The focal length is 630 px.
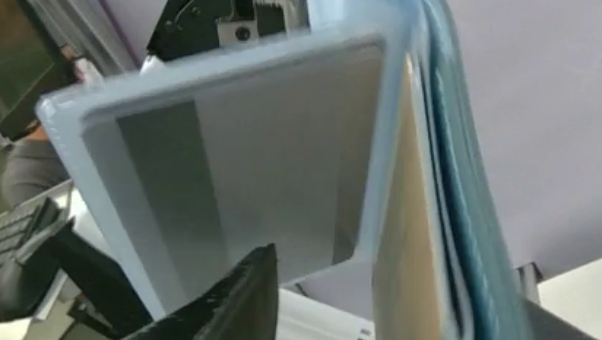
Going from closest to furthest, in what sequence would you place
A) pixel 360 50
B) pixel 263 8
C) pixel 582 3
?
pixel 360 50, pixel 263 8, pixel 582 3

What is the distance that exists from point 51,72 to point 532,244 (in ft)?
1.87

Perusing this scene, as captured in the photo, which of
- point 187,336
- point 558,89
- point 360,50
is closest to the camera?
point 187,336

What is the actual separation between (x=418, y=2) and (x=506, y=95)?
2.024ft

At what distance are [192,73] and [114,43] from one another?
2.204 feet

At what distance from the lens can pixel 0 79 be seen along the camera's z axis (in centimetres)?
72.5

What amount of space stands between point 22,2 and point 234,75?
55.0 cm

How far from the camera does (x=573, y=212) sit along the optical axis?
2.384 ft

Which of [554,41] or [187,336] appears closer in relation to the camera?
[187,336]

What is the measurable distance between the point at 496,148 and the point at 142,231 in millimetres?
632

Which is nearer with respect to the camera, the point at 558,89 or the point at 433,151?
the point at 433,151

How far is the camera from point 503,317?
0.274ft

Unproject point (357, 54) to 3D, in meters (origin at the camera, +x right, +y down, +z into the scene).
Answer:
(0.011, -0.021, 0.117)

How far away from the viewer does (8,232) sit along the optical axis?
72.9 cm

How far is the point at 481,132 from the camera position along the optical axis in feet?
2.33

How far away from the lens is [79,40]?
742mm

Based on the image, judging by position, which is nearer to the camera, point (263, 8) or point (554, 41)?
point (263, 8)

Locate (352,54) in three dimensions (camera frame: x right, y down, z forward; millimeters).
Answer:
(10, -21, 117)

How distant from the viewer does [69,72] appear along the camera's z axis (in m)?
0.61

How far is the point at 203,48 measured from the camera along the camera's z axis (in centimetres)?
35.5

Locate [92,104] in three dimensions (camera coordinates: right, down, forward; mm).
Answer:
(-36, -11, 116)

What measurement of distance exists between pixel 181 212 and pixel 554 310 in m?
0.64

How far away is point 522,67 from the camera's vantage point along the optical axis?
2.184 ft
